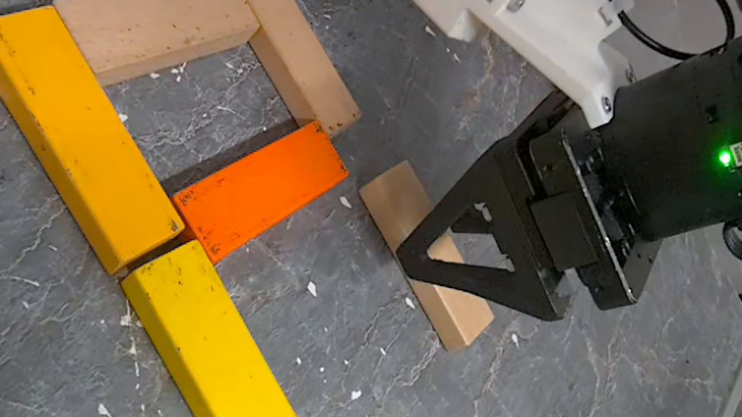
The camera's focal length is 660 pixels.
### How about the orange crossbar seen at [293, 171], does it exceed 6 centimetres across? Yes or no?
no

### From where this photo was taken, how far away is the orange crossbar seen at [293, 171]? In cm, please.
around 28.8 centimetres

